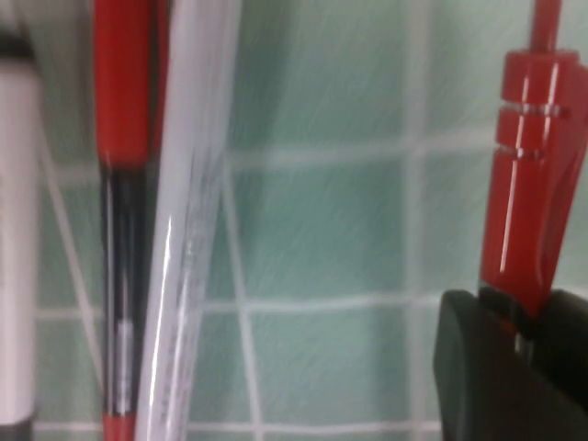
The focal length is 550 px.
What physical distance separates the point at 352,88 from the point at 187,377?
0.098 meters

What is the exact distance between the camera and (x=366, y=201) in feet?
0.504

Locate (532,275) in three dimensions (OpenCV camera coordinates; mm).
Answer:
(45, 9, 102)

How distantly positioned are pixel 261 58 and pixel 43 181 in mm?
73

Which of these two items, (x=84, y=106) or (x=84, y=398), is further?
(x=84, y=398)

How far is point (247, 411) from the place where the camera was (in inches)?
7.16

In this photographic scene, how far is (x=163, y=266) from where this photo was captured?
0.154m

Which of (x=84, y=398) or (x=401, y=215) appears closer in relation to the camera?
(x=401, y=215)

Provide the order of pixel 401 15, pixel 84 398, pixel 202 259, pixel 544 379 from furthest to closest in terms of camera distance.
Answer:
pixel 84 398, pixel 202 259, pixel 401 15, pixel 544 379

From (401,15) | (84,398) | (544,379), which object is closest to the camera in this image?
(544,379)

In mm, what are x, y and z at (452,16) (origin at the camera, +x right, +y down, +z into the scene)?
(40, -50, 134)

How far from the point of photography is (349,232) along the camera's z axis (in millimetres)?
158

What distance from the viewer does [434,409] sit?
0.171 metres

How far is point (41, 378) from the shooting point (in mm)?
188

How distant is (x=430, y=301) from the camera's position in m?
0.161

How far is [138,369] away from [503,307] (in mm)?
110

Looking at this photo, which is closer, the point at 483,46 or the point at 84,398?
the point at 483,46

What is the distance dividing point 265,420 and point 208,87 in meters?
0.108

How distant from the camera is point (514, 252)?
10.2cm

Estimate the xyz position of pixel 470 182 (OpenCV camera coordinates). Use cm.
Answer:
(4.9, -1.2, 14.8)

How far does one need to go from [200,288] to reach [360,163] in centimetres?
5.8

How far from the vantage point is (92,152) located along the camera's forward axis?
0.514 feet

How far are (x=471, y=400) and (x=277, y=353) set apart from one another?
0.104m
